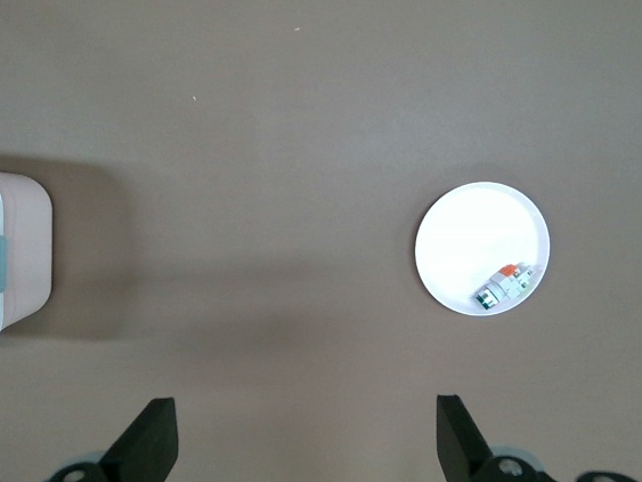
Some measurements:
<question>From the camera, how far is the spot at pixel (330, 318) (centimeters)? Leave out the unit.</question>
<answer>63.2</answer>
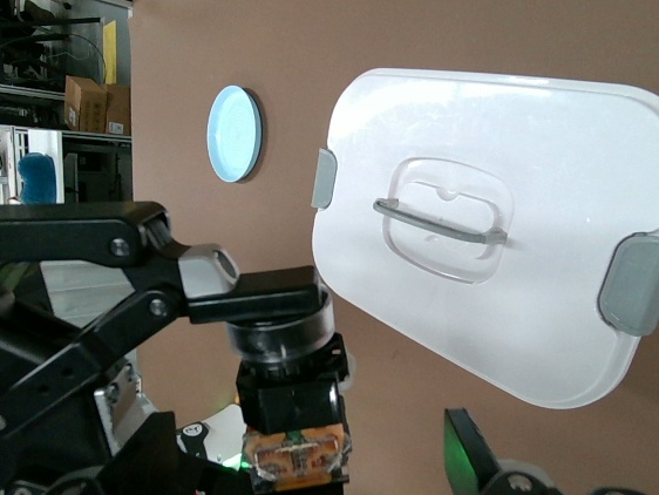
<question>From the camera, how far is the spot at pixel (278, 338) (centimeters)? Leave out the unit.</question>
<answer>15.5</answer>
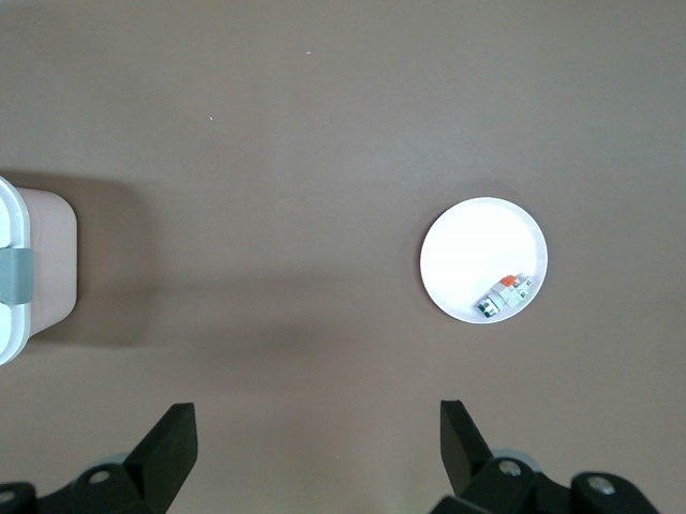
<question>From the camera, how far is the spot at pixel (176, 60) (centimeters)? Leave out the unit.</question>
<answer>58.7</answer>
